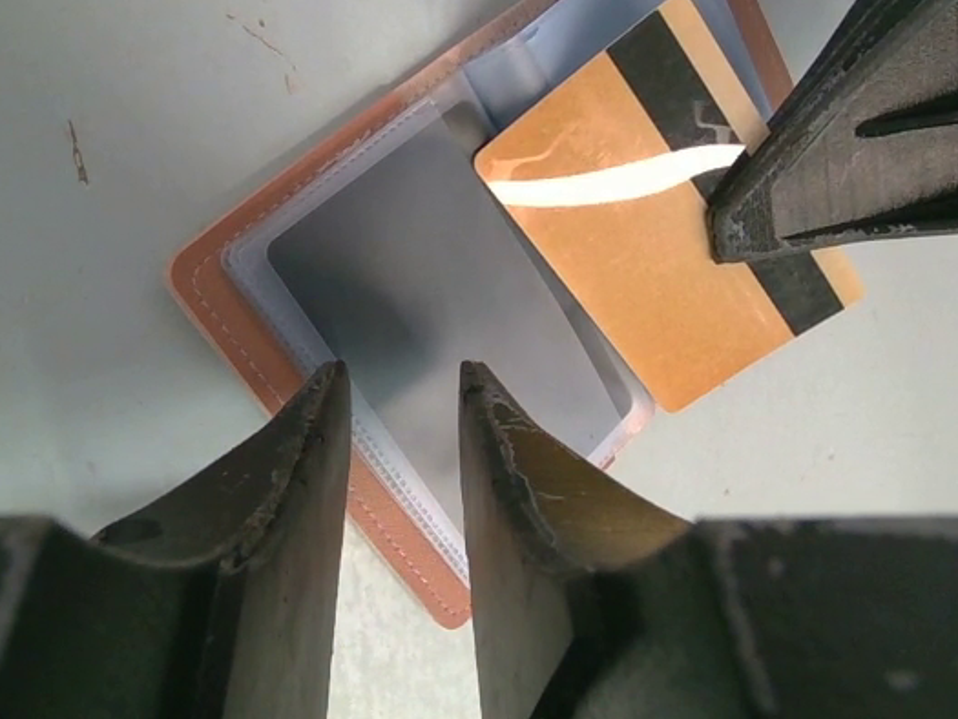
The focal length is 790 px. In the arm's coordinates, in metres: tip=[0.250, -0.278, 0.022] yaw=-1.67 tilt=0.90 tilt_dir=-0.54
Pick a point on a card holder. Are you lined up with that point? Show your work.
Card holder: pixel (210, 285)
Going straight down, the gripper lands at: (370, 368)
Offset right in the image ≈ -0.032 m
Offset up in the image ≈ 0.018 m
Image right, in the arm's axes = (cos(yaw), sin(yaw)) = (cos(-1.67), sin(-1.67)) = (-0.099, -0.995)
Image up, in the arm's axes = (-sin(yaw), cos(yaw)) = (0.995, -0.099)
Move = offset right * image right + offset up * image up = -0.032 * (-0.099, -0.995) + 0.018 * (0.995, -0.099) = (0.021, 0.030) m
New position = tip + move = (0.250, -0.278) + (0.021, 0.030) = (0.271, -0.248) m
Length of the move = sqrt(0.021^2 + 0.030^2) = 0.037 m
Lined up (within 0.02 m)? 0.037 >= 0.02, so no
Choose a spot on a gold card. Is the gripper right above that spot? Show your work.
Gold card: pixel (635, 276)
Going straight down, the gripper lands at: (370, 368)
Offset right in the image ≈ 0.060 m
Offset up in the image ≈ 0.017 m
Image right, in the arm's axes = (cos(yaw), sin(yaw)) = (cos(-1.67), sin(-1.67)) = (-0.099, -0.995)
Image up, in the arm's axes = (-sin(yaw), cos(yaw)) = (0.995, -0.099)
Move = offset right * image right + offset up * image up = 0.060 * (-0.099, -0.995) + 0.017 * (0.995, -0.099) = (0.011, -0.061) m
New position = tip + move = (0.250, -0.278) + (0.011, -0.061) = (0.261, -0.339) m
Length of the move = sqrt(0.011^2 + (-0.061)^2) = 0.062 m
Lined up (within 0.02 m)? 0.062 >= 0.02, so no
